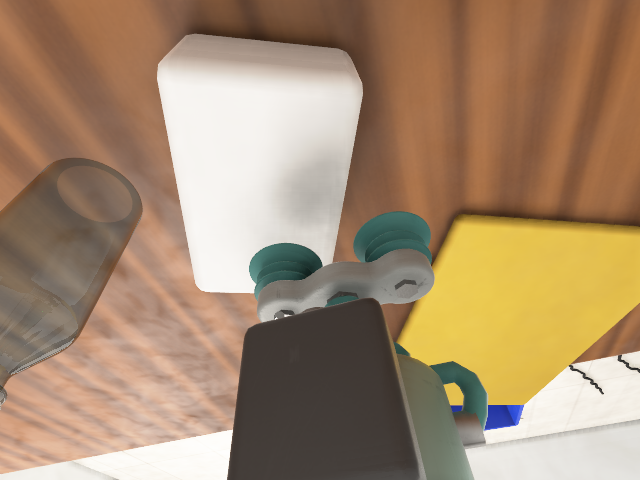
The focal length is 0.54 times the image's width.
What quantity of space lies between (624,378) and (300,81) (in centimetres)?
312.8

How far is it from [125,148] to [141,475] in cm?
381.0

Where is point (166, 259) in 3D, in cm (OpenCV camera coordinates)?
(-11.1, 1.4, 25.5)

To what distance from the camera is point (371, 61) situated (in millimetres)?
175

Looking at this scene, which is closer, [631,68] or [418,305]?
[631,68]

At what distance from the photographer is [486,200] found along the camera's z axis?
0.236 metres

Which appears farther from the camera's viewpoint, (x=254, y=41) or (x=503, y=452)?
(x=503, y=452)

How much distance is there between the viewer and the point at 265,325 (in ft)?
0.257

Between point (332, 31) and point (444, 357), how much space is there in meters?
0.306

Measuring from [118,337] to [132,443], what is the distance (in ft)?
0.835

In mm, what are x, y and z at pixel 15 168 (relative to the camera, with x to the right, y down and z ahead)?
(-174, -41, 202)

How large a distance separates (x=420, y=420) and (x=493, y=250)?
0.667 ft

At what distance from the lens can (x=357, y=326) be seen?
0.232 feet

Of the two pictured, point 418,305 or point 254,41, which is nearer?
point 254,41

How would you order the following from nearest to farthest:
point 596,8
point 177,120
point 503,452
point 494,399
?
1. point 177,120
2. point 596,8
3. point 494,399
4. point 503,452

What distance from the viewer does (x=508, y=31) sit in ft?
0.555

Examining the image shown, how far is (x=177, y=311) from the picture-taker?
295 mm

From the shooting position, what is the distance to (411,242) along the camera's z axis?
0.132 meters

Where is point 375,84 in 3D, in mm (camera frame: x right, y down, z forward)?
(29, -80, 182)

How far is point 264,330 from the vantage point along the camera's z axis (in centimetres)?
7.7

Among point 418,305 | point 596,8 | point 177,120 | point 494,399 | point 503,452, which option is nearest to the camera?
point 177,120

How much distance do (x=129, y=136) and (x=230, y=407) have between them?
34.0cm

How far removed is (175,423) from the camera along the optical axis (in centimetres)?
43.9
